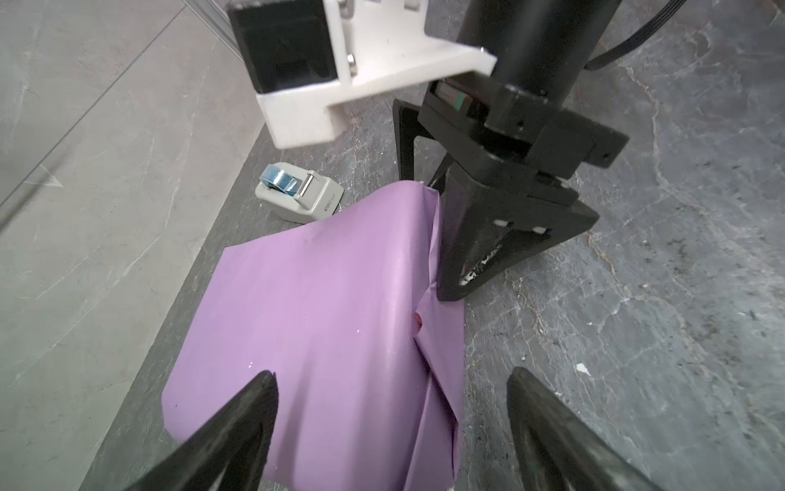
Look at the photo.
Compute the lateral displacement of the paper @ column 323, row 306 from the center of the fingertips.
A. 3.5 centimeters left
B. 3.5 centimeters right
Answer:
A.
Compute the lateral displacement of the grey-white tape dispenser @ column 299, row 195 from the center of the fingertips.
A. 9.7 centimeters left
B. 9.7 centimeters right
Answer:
A.
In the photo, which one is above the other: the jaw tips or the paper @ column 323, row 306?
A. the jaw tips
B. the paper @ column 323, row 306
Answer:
B.
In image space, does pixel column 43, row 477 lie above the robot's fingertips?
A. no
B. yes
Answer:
A.
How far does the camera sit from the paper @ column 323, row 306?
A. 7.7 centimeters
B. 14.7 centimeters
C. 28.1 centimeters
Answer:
B.
